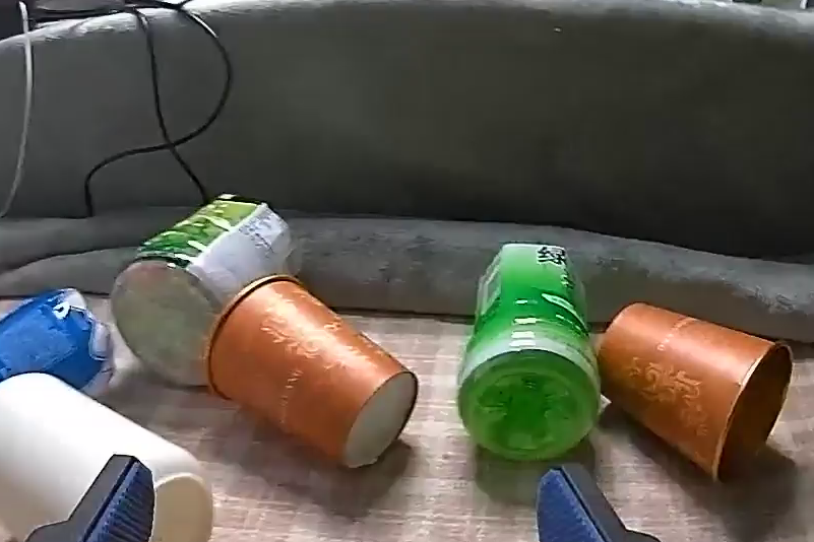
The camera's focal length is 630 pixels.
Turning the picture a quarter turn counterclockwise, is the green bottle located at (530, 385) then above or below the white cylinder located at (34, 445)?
Above
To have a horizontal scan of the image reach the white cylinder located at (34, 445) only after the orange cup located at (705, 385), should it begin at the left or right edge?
Right
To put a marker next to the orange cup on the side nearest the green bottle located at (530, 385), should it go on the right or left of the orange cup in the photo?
Left
